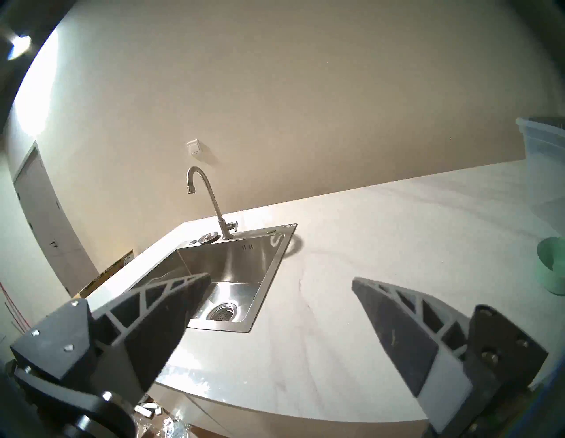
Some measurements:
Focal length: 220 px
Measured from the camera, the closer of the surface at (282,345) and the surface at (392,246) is the surface at (282,345).
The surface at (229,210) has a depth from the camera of 1.397 m.
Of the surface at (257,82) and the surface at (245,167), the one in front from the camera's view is the surface at (257,82).
